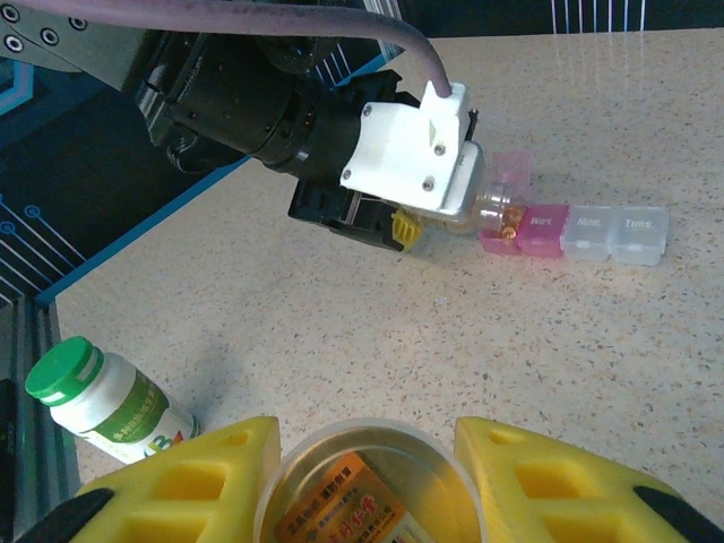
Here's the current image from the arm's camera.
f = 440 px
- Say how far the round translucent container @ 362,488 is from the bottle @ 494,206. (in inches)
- about 10.2 in
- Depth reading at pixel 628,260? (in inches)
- about 11.0 in
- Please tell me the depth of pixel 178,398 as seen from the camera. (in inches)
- about 14.0 in
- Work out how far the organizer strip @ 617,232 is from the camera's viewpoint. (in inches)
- about 10.9 in
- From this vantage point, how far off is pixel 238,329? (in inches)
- about 15.3 in
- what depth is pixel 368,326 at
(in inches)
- about 13.1 in
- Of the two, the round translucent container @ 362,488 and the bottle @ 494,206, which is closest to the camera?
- the round translucent container
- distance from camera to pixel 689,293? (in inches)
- about 10.0 in
